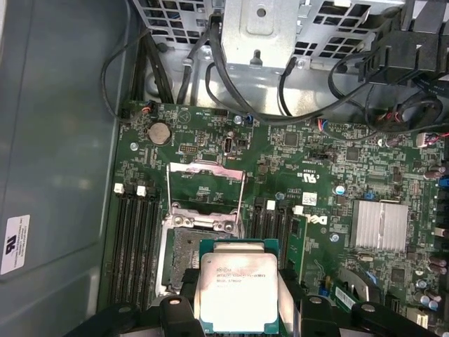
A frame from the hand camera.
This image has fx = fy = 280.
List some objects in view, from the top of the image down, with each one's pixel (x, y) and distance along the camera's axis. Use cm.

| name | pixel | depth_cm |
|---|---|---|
| black cable | [217, 52] | 19.4 |
| black cable | [292, 62] | 26.5 |
| black cable | [106, 63] | 22.6 |
| black cable | [331, 85] | 24.8 |
| black cable | [163, 86] | 27.6 |
| black cable | [182, 92] | 27.7 |
| green computer motherboard | [303, 187] | 25.8 |
| silver aluminum heat sink | [381, 226] | 24.5 |
| black memory slot | [285, 229] | 25.2 |
| black memory slot | [149, 251] | 25.5 |
| metal CPU socket | [238, 291] | 15.4 |

